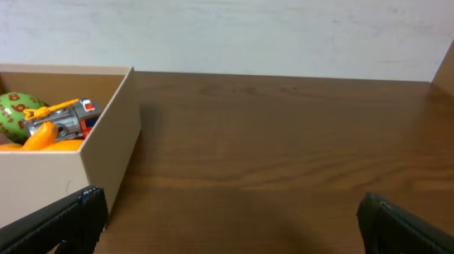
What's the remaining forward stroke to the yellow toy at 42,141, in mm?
168 mm

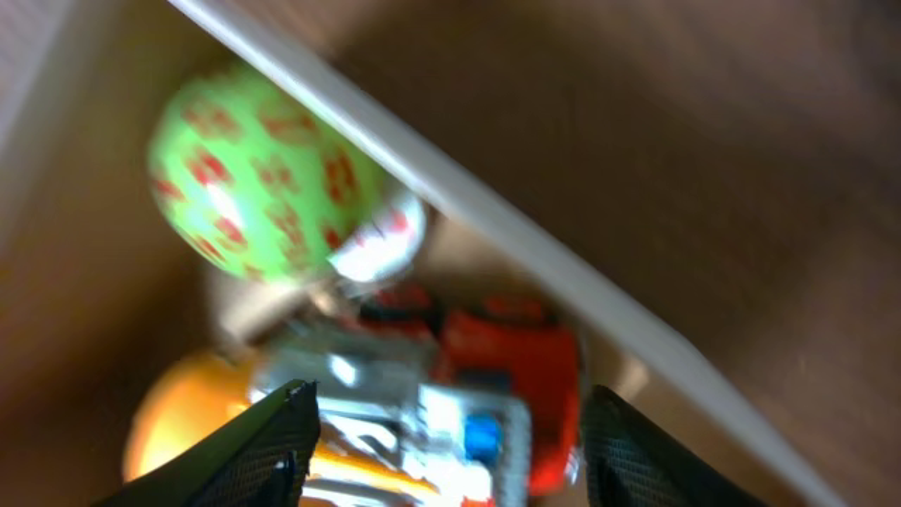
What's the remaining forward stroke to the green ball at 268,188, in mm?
45 mm

